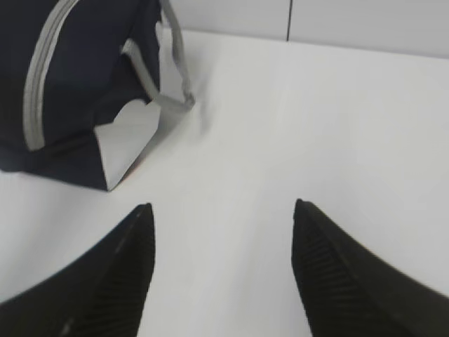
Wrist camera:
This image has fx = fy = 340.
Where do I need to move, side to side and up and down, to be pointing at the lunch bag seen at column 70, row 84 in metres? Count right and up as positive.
(-0.123, 0.007)
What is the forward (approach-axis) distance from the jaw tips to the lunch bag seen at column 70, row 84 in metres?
0.191
